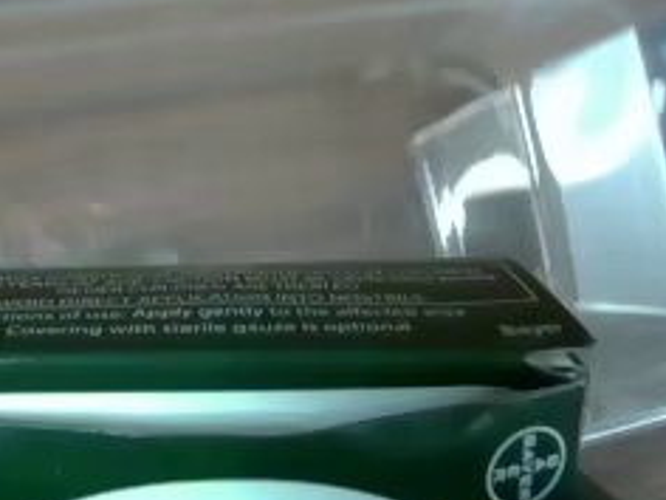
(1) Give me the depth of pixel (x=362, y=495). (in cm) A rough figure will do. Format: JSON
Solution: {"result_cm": 7}
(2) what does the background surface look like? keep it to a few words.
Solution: a blurry, brownish-grey surface
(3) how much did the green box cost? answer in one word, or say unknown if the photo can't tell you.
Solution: unknown
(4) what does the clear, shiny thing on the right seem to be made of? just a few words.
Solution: clear plastic
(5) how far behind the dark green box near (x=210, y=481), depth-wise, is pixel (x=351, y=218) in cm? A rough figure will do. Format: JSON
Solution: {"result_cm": 26}
